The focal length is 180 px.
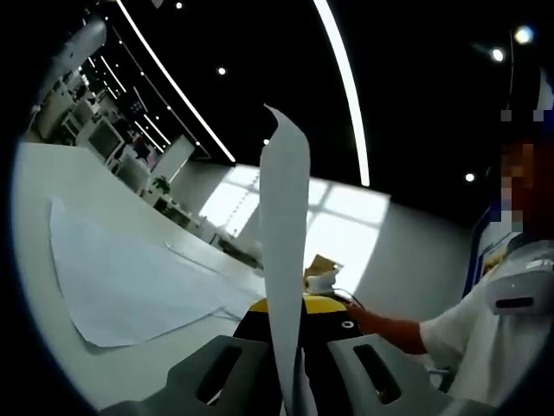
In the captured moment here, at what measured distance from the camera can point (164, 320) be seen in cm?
12.8

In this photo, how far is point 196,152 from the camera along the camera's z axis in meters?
5.945

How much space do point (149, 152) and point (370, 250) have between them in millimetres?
6451

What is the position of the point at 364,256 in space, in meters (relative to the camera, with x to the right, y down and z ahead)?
(1.028, 0.693, 2.444)

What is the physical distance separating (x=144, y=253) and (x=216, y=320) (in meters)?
0.181

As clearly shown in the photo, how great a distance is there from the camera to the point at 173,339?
11.0 centimetres

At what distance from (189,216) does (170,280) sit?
3356 millimetres

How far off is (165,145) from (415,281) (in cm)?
832.6

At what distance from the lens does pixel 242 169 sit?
15.384 ft

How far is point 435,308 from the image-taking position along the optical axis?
1.577 metres

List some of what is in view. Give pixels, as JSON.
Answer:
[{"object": "white shirt", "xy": [467, 338]}, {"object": "white table", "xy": [53, 191]}]

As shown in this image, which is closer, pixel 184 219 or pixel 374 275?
pixel 374 275

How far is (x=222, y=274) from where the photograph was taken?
1.845 feet

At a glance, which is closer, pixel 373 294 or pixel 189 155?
pixel 373 294

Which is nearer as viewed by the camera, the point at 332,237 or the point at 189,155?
the point at 332,237

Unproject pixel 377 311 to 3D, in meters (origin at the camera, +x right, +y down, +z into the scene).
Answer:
(1.099, 1.353, 1.930)

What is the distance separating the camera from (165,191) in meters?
2.880

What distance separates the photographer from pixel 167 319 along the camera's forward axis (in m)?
0.134
